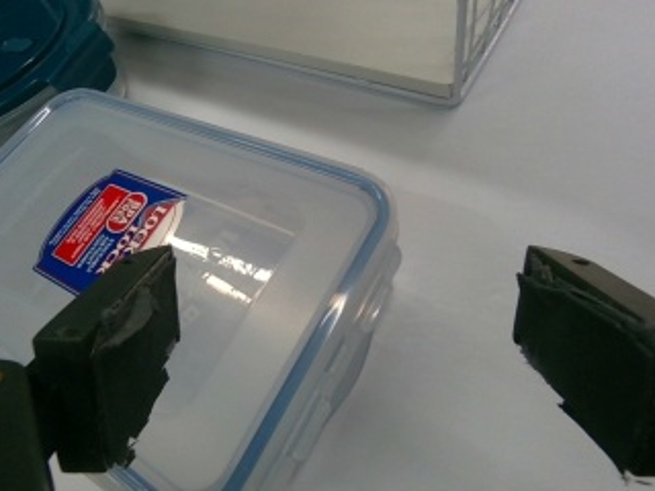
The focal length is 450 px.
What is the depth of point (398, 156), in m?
0.24
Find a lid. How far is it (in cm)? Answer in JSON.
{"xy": [9, 48], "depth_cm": 26.2}
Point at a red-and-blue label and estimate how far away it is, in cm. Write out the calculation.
Location: (119, 219)
Opposite edges: (37, 271), (169, 189)
Span in pixels = sqrt((169 - 37)**2 + (271 - 189)**2) = 155 px
Physical span ~ 5.8 cm
Depth = focal length * physical span / span in pixels = 450 * 5.8 / 155 = 16.8 cm
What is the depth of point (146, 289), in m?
0.08
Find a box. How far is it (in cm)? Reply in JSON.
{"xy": [406, 48], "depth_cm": 26.3}
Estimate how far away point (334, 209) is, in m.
0.15
